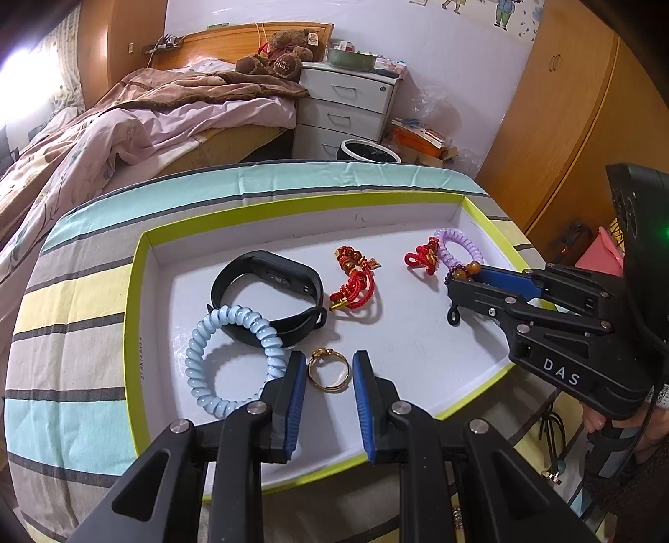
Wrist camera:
Input: the depth at the point at [313, 369]? Use a full sentence.
Output: Seen from the camera, the point at [313, 369] lies at a depth of 130 millimetres.
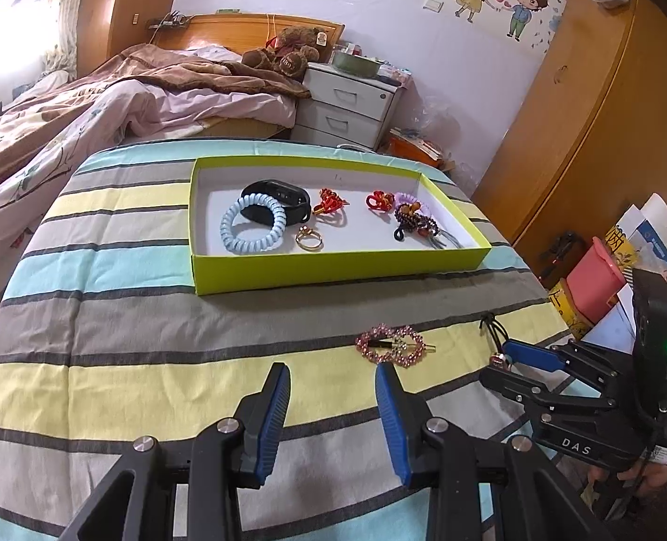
Input: the depth at the point at [227, 152]? Use a full sentence.
Output: Seen from the camera, the point at [227, 152] lies at a depth of 326 millimetres.
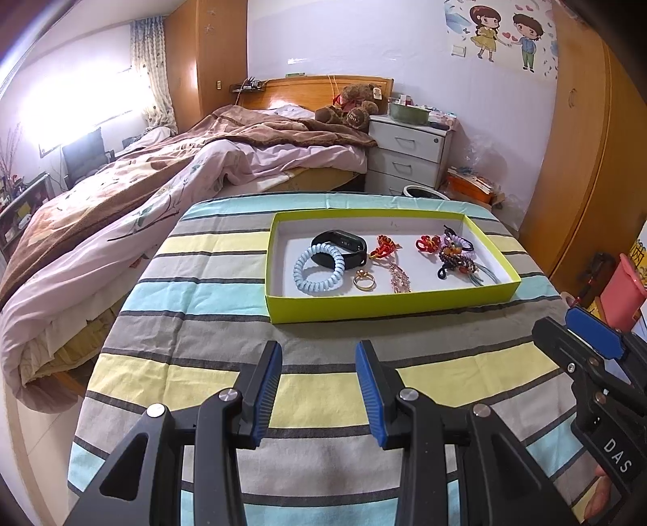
Input: the depth at the point at [305, 118]? Use a full sentence.
Output: Seen from the camera, the point at [305, 118] lies at a depth of 1161 millimetres.
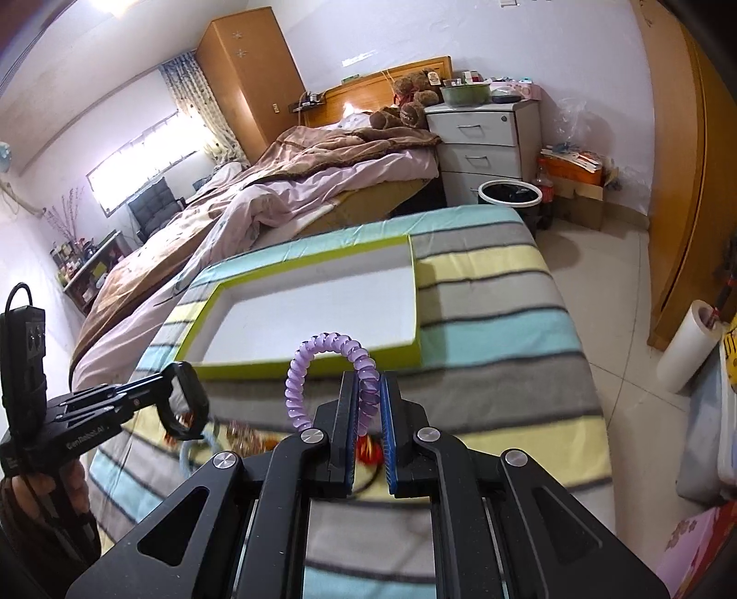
Input: the depth at the point at [345, 128]? Use a full sentence.
Output: Seen from the camera, the point at [345, 128] lies at a depth of 1521 millimetres.
